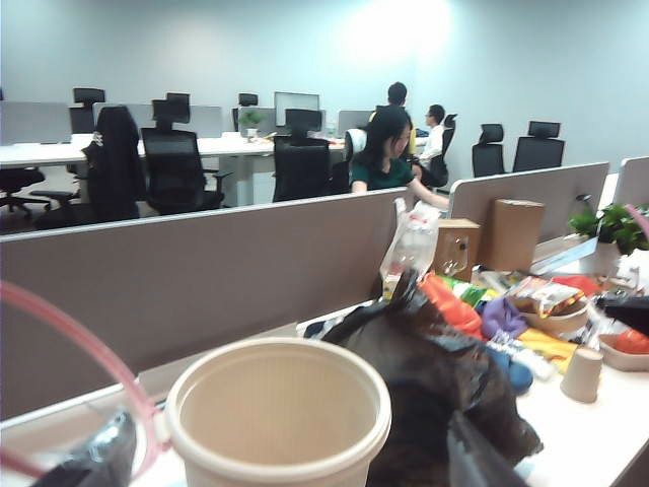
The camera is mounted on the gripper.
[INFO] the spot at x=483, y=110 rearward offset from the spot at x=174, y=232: 4.456 meters
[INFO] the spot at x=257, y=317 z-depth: 1.066 meters
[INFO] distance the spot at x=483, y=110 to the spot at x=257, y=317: 4.971 meters
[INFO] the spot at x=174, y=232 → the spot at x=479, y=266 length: 1.088 meters
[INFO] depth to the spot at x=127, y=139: 2.935 meters
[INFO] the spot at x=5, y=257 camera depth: 0.703 meters
